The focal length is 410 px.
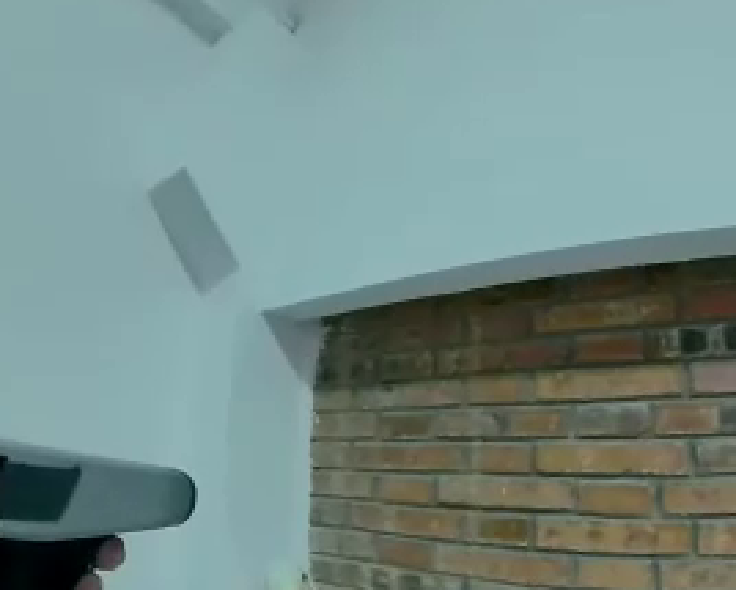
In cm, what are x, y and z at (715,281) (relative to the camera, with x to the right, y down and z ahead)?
(51.8, -4.7, 49.8)

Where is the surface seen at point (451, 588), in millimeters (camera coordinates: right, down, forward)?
(125, 482, 555)

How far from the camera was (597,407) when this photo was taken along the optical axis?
0.538m

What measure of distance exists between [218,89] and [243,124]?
11.3cm

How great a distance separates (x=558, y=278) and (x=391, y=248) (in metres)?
0.285

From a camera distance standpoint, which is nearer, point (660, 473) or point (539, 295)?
point (660, 473)

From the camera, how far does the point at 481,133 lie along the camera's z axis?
66.6 centimetres

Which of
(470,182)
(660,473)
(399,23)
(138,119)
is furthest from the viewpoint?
(399,23)

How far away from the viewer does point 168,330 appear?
2.636ft

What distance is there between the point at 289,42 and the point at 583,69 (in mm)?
744

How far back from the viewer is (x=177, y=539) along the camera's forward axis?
578 mm

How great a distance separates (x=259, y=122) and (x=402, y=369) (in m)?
0.629

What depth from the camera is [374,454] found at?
74.0 cm

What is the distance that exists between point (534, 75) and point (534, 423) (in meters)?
0.589

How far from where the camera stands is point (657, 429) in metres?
0.474

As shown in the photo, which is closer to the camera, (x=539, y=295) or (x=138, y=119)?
(x=539, y=295)

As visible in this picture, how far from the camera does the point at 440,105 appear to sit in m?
0.745

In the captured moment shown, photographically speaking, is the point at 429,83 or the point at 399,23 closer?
the point at 429,83

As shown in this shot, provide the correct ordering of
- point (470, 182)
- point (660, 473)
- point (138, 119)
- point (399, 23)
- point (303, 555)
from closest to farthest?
1. point (660, 473)
2. point (470, 182)
3. point (303, 555)
4. point (138, 119)
5. point (399, 23)

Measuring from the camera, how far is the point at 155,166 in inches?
34.02

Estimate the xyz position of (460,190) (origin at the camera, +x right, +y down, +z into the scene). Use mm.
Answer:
(141, -168, 648)

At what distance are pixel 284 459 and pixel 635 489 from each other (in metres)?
0.649

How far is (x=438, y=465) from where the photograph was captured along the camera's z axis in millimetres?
657
